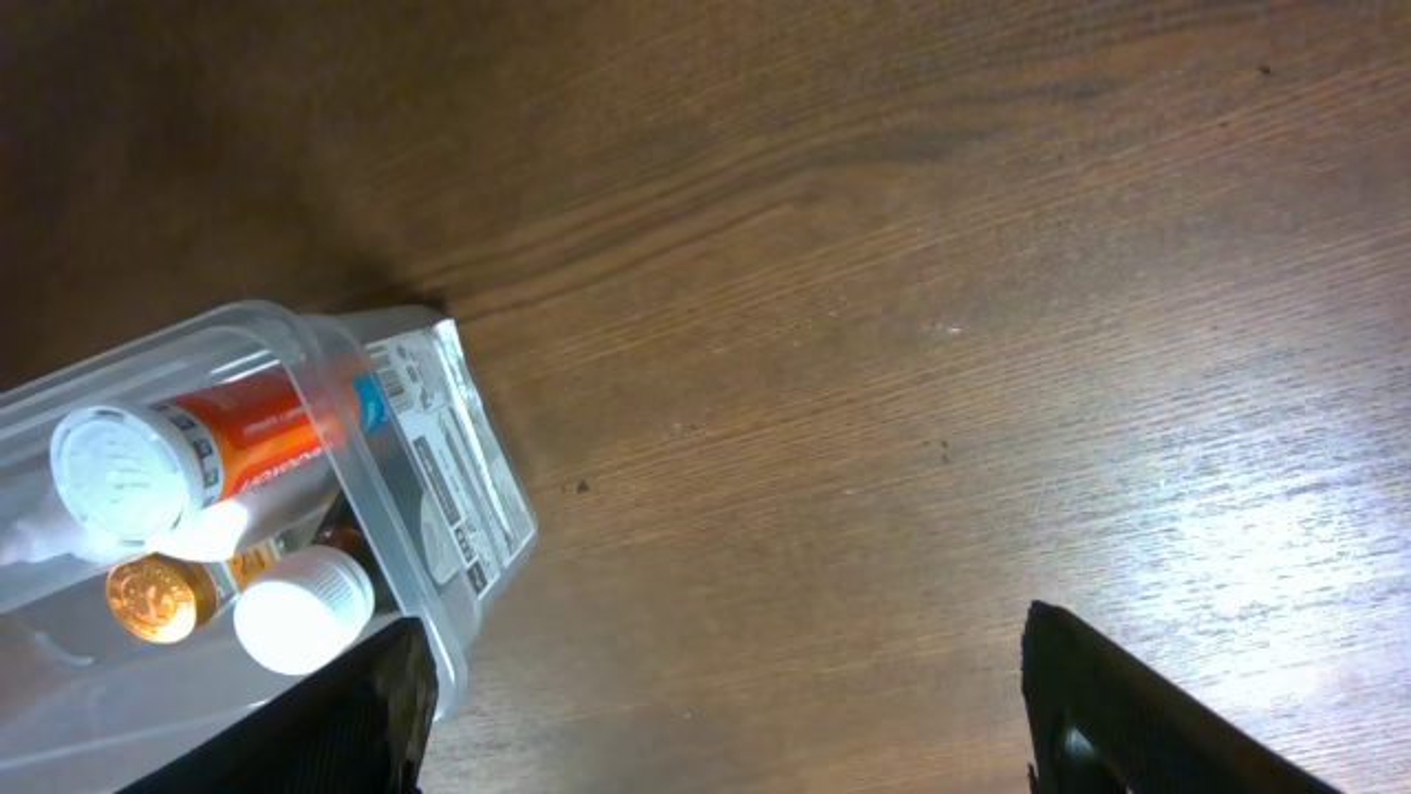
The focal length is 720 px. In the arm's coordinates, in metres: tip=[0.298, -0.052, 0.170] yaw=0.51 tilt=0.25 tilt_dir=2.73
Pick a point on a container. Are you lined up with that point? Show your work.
Container: at (115, 702)
Where the gripper would land: (775, 380)
Offset right in the image ~ -0.337 m
Offset up in the image ~ -0.184 m
Image right, in the arm's axes = (cos(yaw), sin(yaw)) = (cos(0.51), sin(0.51)) = (0.873, 0.488)
Image up, in the arm's axes = (-sin(yaw), cos(yaw)) = (-0.488, 0.873)
Move = offset right * image right + offset up * image up = -0.337 * (0.873, 0.488) + (-0.184) * (-0.488, 0.873) = (-0.204, -0.325) m
Target = tip + move = (0.298, -0.052) + (-0.204, -0.325) = (0.094, -0.377) m
Distance to move = sqrt((-0.204)**2 + (-0.325)**2) = 0.384 m
Lined up (within 0.02 m)? 0.384 >= 0.02, so no
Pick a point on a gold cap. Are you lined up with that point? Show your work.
Gold cap: at (159, 585)
Where the gripper would land: (775, 380)
Offset right in the image ~ -0.227 m
Offset up in the image ~ -0.077 m
Image right, in the arm's axes = (cos(yaw), sin(yaw)) = (cos(0.51), sin(0.51)) = (0.873, 0.488)
Image up, in the arm's axes = (-sin(yaw), cos(yaw)) = (-0.488, 0.873)
Move = offset right * image right + offset up * image up = -0.227 * (0.873, 0.488) + (-0.077) * (-0.488, 0.873) = (-0.161, -0.178) m
Target = tip + move = (0.298, -0.052) + (-0.161, -0.178) = (0.137, -0.230) m
Distance to move = sqrt((-0.161)**2 + (-0.178)**2) = 0.240 m
Lined up (within 0.02 m)? 0.240 >= 0.02, so no
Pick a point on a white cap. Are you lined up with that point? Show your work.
White cap: at (305, 605)
Where the gripper would land: (775, 380)
Offset right in the image ~ -0.115 m
Offset up in the image ~ -0.041 m
Image right, in the arm's axes = (cos(yaw), sin(yaw)) = (cos(0.51), sin(0.51)) = (0.873, 0.488)
Image up, in the arm's axes = (-sin(yaw), cos(yaw)) = (-0.488, 0.873)
Move = offset right * image right + offset up * image up = -0.115 * (0.873, 0.488) + (-0.041) * (-0.488, 0.873) = (-0.080, -0.092) m
Target = tip + move = (0.298, -0.052) + (-0.080, -0.092) = (0.218, -0.144) m
Distance to move = sqrt((-0.080)**2 + (-0.092)**2) = 0.122 m
Lined up (within 0.02 m)? 0.122 >= 0.02, so no
